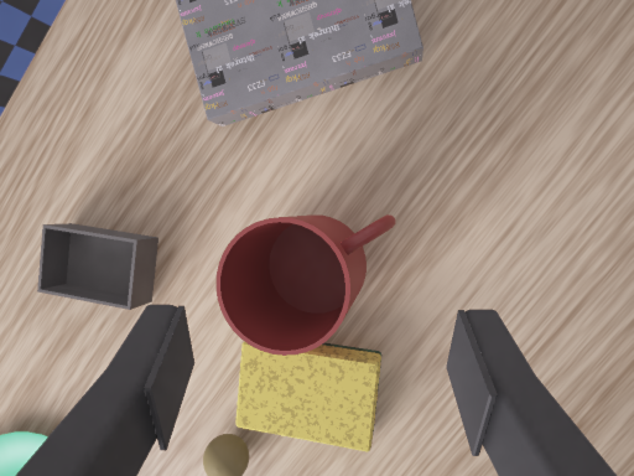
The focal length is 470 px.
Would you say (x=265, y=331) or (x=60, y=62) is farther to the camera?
(x=60, y=62)

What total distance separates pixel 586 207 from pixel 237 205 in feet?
0.928

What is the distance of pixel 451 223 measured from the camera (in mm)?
379

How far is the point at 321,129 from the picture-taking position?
394 mm

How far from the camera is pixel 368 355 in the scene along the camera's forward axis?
0.382 m

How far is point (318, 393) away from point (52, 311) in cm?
27.7

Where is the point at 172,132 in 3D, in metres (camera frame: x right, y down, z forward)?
(-0.130, -0.095, 0.420)

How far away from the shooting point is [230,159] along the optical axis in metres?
0.411

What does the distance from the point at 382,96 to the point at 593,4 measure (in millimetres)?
168

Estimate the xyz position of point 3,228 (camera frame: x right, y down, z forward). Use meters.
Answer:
(-0.310, -0.009, 0.461)

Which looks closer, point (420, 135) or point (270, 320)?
point (270, 320)

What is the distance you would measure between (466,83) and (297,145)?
5.69 inches

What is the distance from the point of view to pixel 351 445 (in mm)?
374

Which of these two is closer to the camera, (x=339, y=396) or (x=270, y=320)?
(x=270, y=320)

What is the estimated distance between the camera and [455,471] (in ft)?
1.281

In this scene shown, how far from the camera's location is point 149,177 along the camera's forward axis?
0.427 m

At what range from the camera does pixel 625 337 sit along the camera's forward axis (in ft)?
1.178
